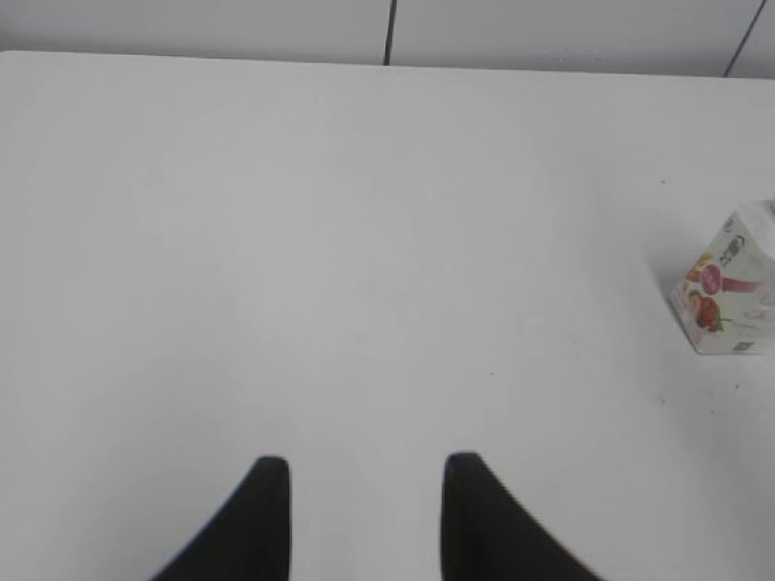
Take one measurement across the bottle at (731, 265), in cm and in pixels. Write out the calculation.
Physical span ~ 9.2 cm
Edges: (731, 215), (731, 352)
Span in pixels = 352 - 215 = 137 px
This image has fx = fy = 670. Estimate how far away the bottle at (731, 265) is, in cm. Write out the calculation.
Depth = focal length * physical span / span in pixels = 670 * 9.2 / 137 = 45.0 cm
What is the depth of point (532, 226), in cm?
53.4
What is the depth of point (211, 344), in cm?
43.4
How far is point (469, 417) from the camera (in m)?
0.410
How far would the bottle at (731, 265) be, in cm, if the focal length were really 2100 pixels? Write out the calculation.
Depth = focal length * physical span / span in pixels = 2100 * 9.2 / 137 = 141.0 cm
